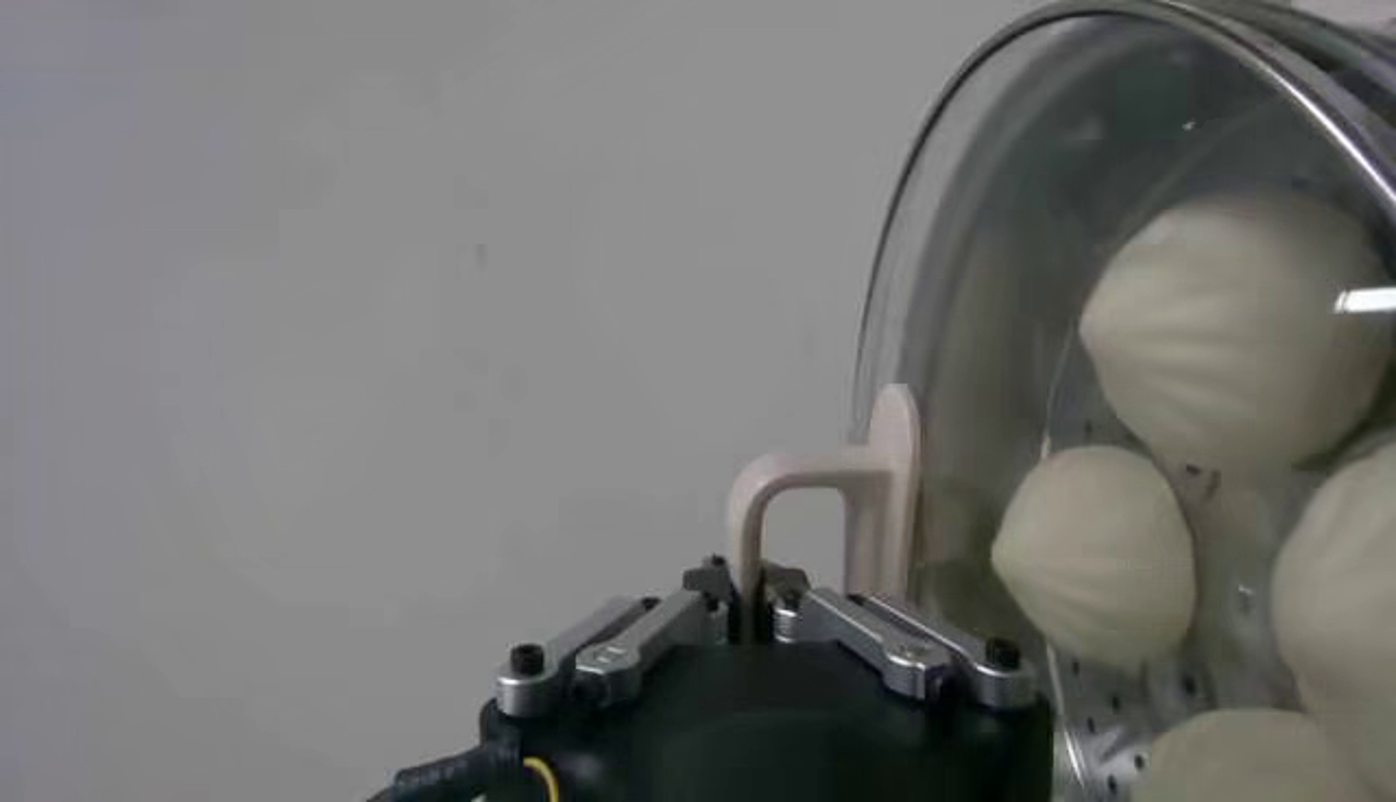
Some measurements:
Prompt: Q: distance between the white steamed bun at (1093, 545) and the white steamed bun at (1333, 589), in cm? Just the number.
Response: 10.9

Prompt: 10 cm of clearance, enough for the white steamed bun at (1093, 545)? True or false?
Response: True.

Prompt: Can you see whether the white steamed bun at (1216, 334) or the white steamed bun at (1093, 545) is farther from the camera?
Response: white steamed bun at (1093, 545)

